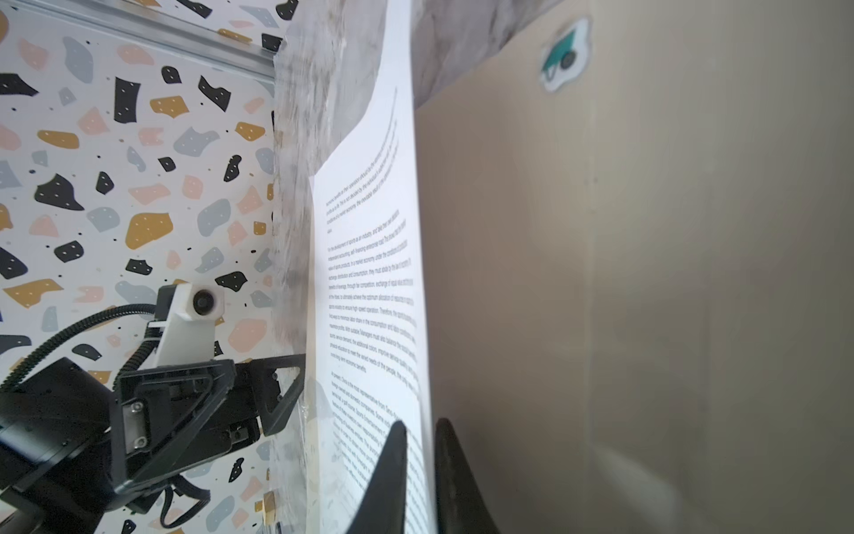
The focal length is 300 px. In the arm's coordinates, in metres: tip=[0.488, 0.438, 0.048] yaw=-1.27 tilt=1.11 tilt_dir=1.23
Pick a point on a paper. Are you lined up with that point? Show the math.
Paper: at (369, 279)
Going straight down, the gripper lands at: (458, 423)
Error right in the image ≈ -0.056 m
Error up in the image ≈ 0.050 m
Image right, in the arm's axes = (cos(yaw), sin(yaw)) = (cos(-1.27), sin(-1.27)) = (0.296, -0.955)
Image up, in the arm's axes = (-sin(yaw), cos(yaw)) = (0.955, 0.296)
Move = error right * image right + error up * image up = -0.056 * (0.296, -0.955) + 0.050 * (0.955, 0.296) = (0.031, 0.068) m
Target = tip + move = (0.488, 0.438) + (0.031, 0.068) = (0.519, 0.506) m
Distance to move = sqrt(0.031^2 + 0.068^2) = 0.075 m
Lined up (within 0.02 m)? 0.075 >= 0.02, so no
